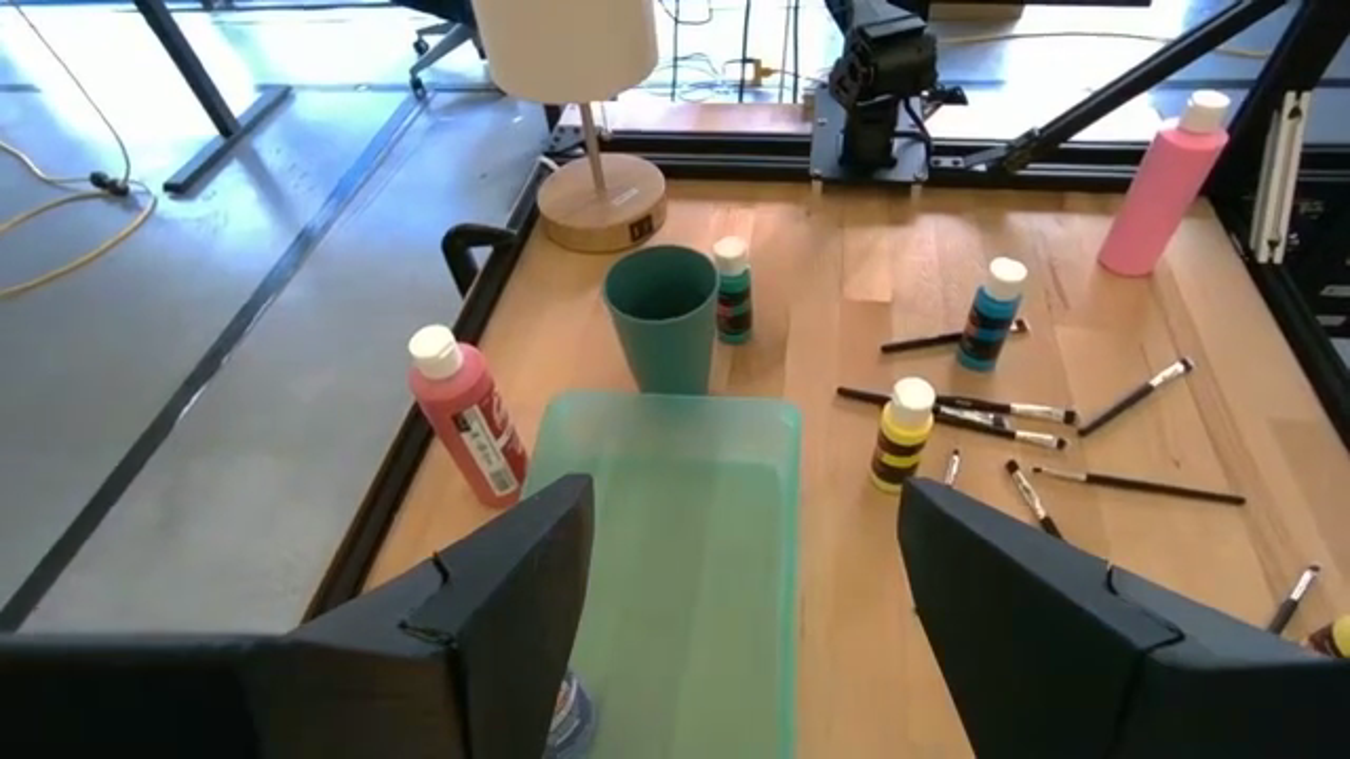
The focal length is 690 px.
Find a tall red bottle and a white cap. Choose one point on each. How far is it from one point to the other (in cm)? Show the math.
Tall red bottle: at (452, 382), depth ≈ 43.1 cm
White cap: at (433, 346), depth ≈ 41.8 cm
Offset in the image plane ≈ 2.3 cm
Depth offset = 43.1 − 41.8 = 1.3 cm
Straight-line distance = √(offset in the image plane² + depth offset²) = √(2.3² + 1.3²) = 2.6 cm
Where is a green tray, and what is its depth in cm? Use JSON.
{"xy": [686, 635], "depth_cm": 45.6}
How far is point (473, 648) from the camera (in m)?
0.062
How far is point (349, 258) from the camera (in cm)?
214.7
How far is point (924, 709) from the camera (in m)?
0.416
